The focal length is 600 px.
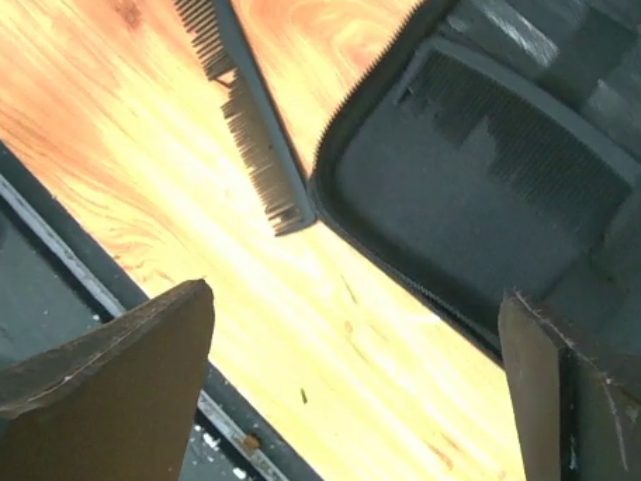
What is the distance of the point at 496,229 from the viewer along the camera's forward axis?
0.715ft

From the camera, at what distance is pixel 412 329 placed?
0.865 ft

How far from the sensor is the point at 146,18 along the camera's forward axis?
0.30m

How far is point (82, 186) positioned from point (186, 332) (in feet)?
0.78

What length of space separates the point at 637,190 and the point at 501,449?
0.411 ft

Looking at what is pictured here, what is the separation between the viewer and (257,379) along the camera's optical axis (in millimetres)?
311

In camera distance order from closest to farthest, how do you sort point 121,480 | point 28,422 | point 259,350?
point 28,422
point 121,480
point 259,350

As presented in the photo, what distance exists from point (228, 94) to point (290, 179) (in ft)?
0.16

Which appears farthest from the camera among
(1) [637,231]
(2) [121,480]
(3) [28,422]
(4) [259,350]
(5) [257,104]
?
(4) [259,350]

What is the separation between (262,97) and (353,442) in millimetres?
168

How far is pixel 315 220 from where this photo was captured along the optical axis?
0.901 ft

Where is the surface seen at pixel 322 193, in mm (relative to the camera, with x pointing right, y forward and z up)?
(1, 242, 19)

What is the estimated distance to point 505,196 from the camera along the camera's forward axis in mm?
216

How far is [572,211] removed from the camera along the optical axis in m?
0.21

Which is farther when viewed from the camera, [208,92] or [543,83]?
[208,92]

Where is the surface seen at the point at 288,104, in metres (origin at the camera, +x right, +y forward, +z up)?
(-0.013, 0.271, 0.061)

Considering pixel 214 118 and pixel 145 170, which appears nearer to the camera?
pixel 214 118

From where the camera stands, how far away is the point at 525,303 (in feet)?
0.40

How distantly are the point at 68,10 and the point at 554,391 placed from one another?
31.6 centimetres

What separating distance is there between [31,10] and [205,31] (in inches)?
4.60

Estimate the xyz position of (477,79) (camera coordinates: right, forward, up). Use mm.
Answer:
(58, 215, 59)

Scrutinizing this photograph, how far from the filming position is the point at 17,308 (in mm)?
389

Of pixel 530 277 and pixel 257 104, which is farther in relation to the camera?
pixel 257 104
